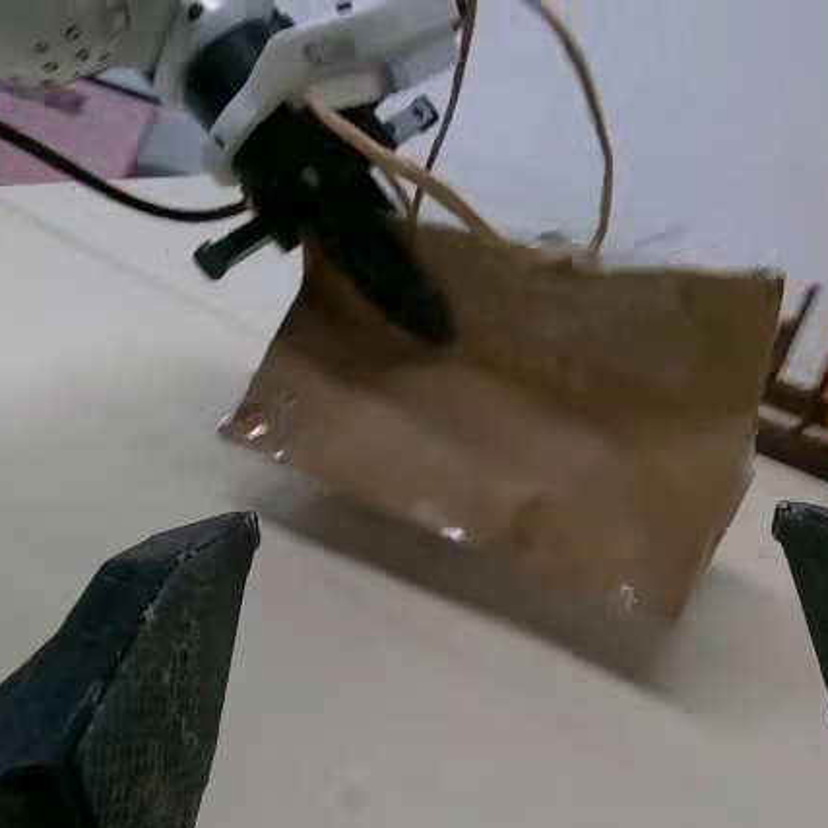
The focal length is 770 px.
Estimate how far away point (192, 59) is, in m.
0.29
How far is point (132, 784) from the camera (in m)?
0.07
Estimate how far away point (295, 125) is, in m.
0.28
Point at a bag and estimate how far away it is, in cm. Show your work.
Pixel: (574, 441)
Edge pixels: (285, 320), (751, 456)
Size in pixels = √((751 - 285)² + (456 - 320)²) = 485 px
Real size ≈ 19.8 cm
Depth = focal length · real size / size in pixels = 770 · 19.8 / 485 = 31.4 cm
